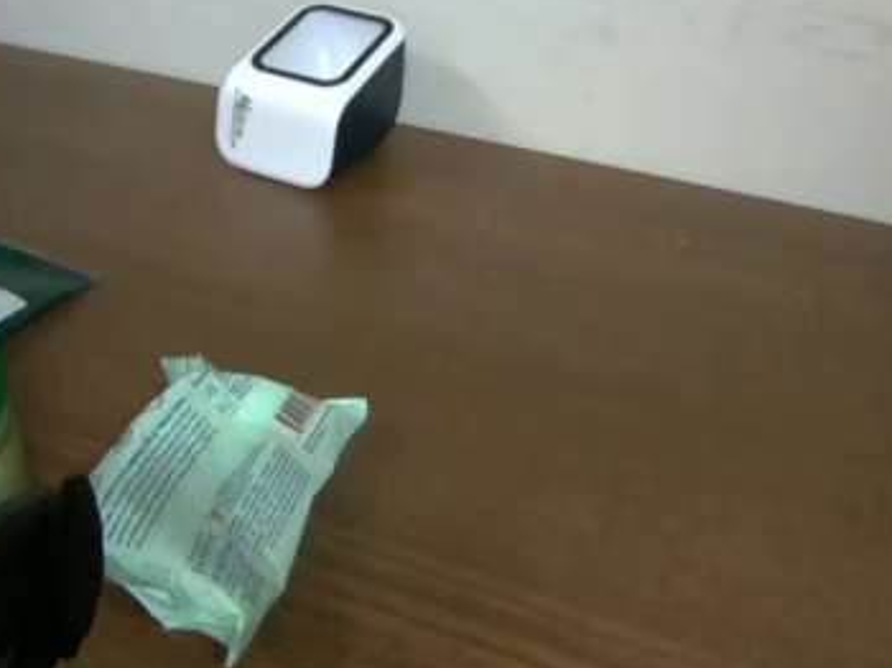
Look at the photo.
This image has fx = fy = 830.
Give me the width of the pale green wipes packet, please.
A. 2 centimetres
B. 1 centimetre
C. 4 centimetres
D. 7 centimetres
D
